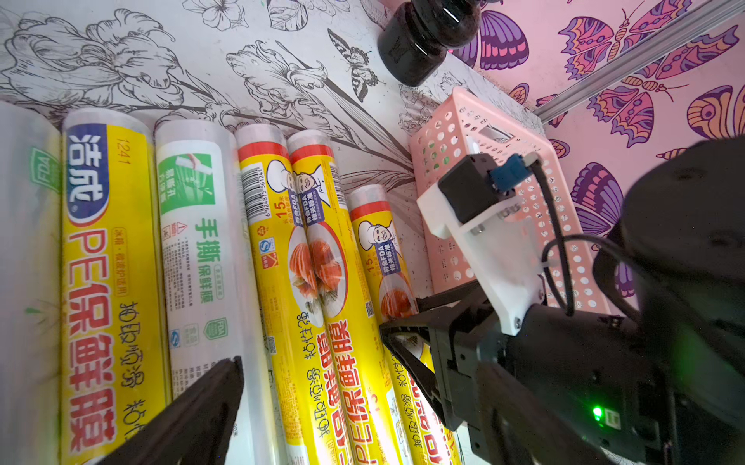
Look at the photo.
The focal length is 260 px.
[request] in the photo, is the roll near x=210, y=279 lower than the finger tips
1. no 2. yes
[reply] 1. no
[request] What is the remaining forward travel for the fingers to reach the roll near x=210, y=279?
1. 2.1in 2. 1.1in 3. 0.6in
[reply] 1. 2.1in
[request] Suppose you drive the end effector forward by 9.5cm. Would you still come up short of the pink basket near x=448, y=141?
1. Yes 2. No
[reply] 1. Yes
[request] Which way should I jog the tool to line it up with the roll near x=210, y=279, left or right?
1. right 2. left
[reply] 2. left
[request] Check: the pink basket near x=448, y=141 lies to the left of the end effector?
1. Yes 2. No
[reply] 2. No
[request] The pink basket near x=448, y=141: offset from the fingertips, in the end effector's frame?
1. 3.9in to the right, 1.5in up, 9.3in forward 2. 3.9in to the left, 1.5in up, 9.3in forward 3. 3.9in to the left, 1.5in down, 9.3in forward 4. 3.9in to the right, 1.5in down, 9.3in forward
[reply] 1. 3.9in to the right, 1.5in up, 9.3in forward
